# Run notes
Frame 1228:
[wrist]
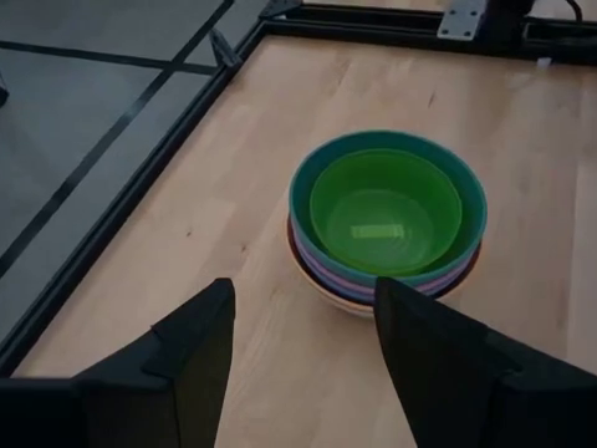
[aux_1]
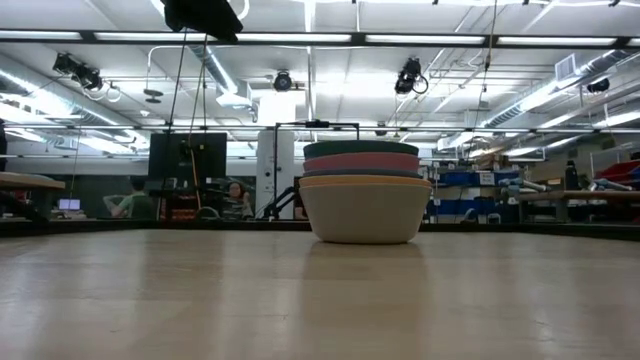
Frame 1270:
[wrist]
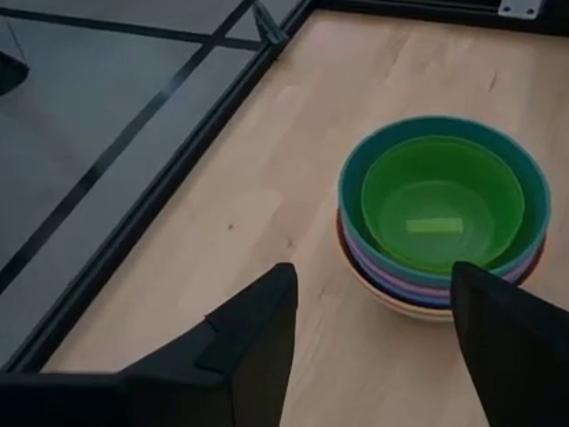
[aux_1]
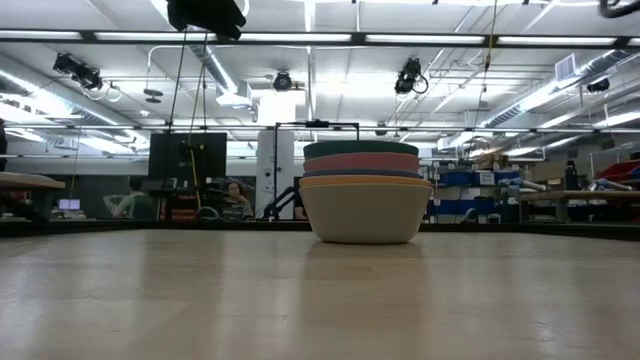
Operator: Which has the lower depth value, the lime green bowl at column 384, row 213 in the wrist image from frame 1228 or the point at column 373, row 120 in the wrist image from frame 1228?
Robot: lime green bowl at column 384, row 213 in the wrist image from frame 1228
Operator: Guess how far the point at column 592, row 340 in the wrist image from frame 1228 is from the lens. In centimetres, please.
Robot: 36.1
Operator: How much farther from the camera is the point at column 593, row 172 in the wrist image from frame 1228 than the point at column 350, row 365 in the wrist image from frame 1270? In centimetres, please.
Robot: 9.0
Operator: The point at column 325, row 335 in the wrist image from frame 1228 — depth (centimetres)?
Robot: 38.5
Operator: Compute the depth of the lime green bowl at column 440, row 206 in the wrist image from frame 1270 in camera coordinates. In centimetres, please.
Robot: 35.5
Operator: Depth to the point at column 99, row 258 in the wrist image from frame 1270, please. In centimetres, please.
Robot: 47.8
